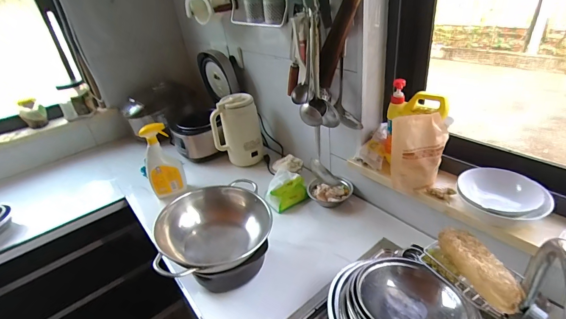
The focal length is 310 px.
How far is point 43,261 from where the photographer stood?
1.136m

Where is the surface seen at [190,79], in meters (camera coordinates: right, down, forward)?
(-0.594, -0.512, 2.023)

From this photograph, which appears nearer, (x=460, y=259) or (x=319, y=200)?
(x=460, y=259)

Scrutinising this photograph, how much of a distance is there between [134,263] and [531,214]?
1.444 meters

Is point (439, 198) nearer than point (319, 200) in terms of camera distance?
Yes

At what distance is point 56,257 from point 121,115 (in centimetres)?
70.0

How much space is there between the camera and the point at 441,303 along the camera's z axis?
2.016 ft

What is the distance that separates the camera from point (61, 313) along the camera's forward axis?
1.268 m

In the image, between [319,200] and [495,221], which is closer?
[495,221]

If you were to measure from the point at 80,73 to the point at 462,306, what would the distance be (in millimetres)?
1864

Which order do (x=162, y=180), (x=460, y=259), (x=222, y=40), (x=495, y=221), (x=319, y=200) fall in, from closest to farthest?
(x=460, y=259)
(x=495, y=221)
(x=319, y=200)
(x=162, y=180)
(x=222, y=40)

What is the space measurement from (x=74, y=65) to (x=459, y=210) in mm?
1853

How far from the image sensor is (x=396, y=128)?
0.734 metres

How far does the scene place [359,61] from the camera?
0.831 meters

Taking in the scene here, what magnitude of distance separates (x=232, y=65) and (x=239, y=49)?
9.1cm

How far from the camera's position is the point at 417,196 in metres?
0.815

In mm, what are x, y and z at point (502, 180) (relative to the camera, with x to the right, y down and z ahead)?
(496, 46, 708)

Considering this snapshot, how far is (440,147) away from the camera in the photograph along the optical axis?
2.500 ft

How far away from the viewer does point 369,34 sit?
80.5cm

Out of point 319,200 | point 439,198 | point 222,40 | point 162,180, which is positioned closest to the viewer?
point 439,198

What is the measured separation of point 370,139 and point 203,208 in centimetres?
52.2

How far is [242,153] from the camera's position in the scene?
127.0 cm

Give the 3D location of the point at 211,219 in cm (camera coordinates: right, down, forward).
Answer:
(-19.2, 16.1, 84.1)
